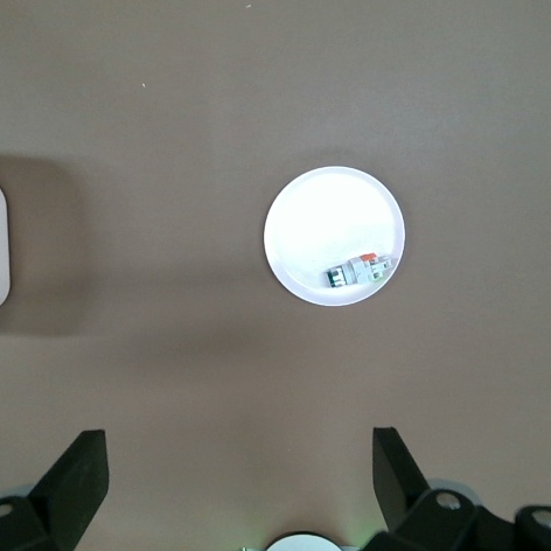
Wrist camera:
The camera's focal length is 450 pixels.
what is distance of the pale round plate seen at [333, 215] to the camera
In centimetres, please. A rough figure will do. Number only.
60
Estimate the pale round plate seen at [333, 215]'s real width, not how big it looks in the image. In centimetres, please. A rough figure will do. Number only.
18
